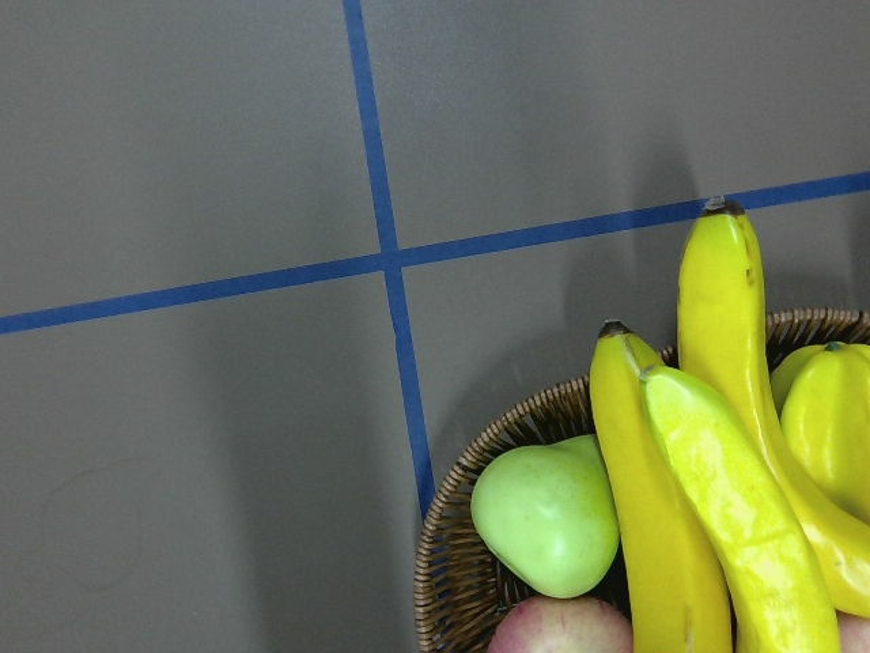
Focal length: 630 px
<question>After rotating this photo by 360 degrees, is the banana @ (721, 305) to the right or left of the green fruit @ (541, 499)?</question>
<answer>right</answer>
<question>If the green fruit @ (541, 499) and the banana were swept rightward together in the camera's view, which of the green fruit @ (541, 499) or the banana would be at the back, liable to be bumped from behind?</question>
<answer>the green fruit</answer>
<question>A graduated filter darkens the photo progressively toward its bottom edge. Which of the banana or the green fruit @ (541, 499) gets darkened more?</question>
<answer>the green fruit</answer>
